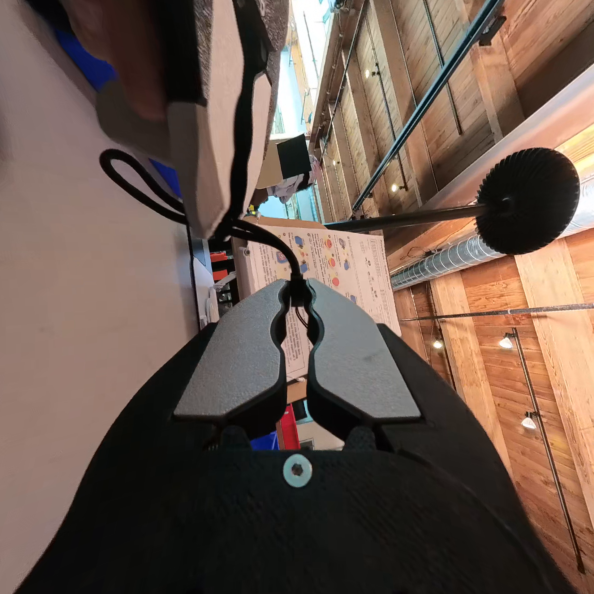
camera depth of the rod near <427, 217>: 3.2 feet
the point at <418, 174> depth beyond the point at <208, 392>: 11.5 feet
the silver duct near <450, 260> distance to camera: 8.1 feet
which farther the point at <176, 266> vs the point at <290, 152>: the point at <290, 152>
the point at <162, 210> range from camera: 0.4 feet
